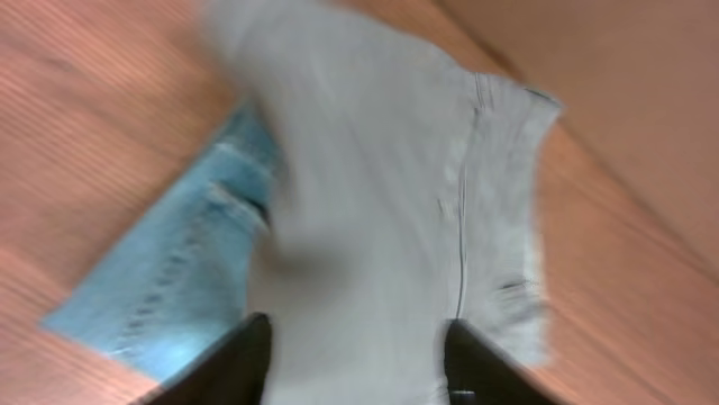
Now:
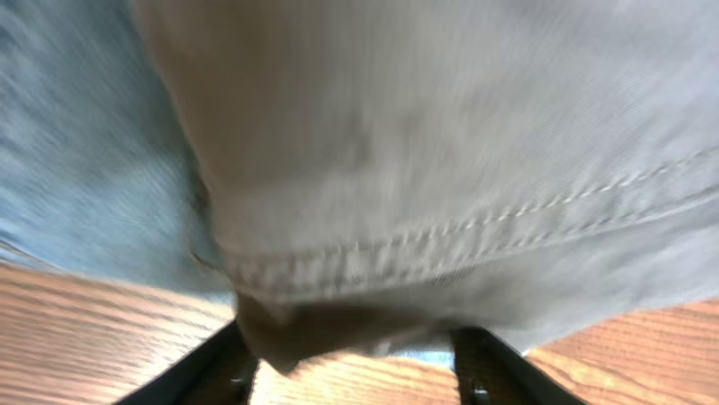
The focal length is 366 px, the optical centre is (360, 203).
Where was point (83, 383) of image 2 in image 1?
out of view
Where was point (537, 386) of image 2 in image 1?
on the gripper
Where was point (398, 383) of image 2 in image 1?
out of view
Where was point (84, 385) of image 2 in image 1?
out of view
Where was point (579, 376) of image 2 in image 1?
out of view
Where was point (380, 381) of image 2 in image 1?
out of view
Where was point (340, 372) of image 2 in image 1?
out of view
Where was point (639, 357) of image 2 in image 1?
out of view
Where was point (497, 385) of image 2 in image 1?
on the gripper
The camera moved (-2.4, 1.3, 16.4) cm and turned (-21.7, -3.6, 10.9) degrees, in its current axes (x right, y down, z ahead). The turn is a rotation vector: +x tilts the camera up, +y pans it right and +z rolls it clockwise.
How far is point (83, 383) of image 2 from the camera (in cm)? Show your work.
Match in image 1: out of view, so can't triangulate
Depth ≈ 14.1 cm
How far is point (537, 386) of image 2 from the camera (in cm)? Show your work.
Match in image 1: it moves with the camera, so can't triangulate
Depth ≈ 6.1 cm
